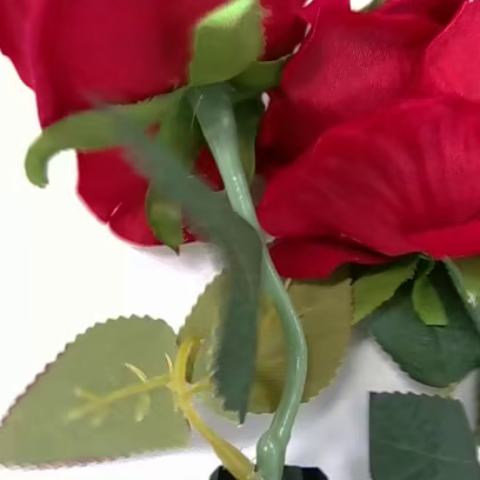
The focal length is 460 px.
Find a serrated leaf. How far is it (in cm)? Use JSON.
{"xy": [427, 457], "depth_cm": 12.3}
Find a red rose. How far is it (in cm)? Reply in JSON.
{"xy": [440, 122], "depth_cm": 8.9}
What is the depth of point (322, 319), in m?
0.12
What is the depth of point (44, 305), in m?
0.13
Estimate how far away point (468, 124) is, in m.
0.09
